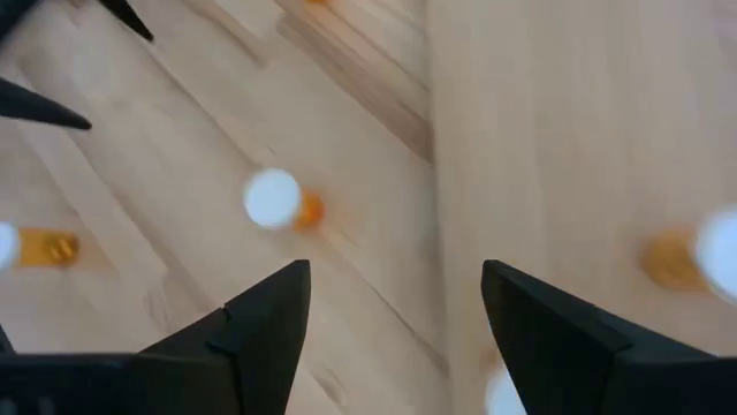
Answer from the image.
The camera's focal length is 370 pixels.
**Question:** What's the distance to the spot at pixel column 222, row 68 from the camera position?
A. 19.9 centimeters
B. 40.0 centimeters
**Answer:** B.

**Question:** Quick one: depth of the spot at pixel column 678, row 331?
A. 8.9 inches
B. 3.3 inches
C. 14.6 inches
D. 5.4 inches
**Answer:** A.

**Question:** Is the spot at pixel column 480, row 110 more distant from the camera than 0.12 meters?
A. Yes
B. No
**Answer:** A.

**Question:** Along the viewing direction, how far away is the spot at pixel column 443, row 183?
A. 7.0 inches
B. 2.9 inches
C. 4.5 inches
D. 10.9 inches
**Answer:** D.

